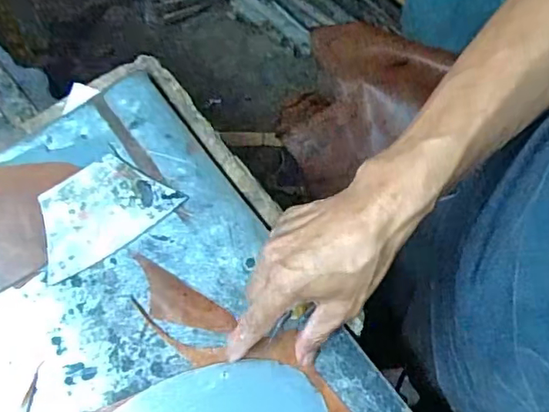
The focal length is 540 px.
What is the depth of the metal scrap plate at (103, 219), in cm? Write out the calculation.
Opposite edges: (46, 284), (186, 195)
Actual span ≈ 13.4 cm
Span in pixels = √((186 − 46)² + (284 − 195)²) = 166 px
Depth = focal length × actual span ÷ span in pixels = 540 × 13.4 ÷ 166 = 43.6 cm
